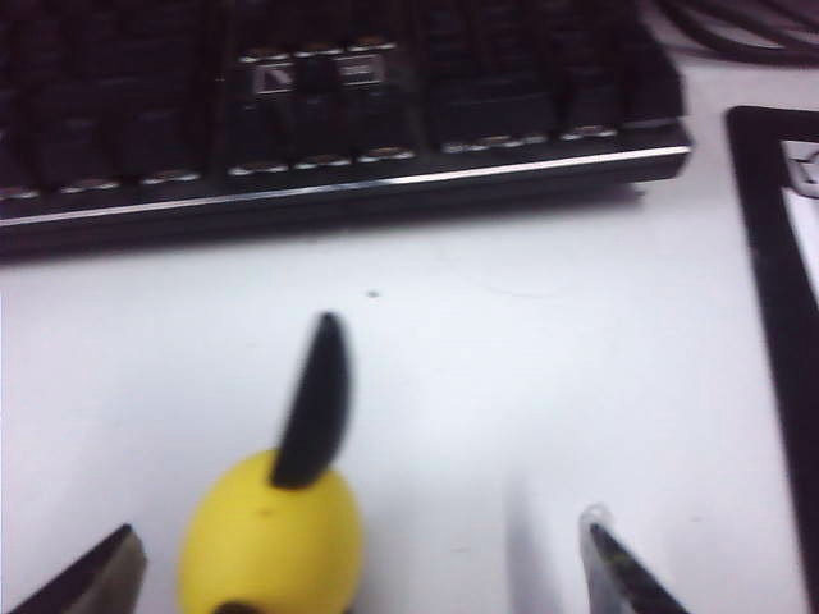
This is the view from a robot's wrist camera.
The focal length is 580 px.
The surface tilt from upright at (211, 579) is 55°.
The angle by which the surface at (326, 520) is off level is 58°.
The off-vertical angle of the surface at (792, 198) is 90°.
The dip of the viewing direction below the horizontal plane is 51°.
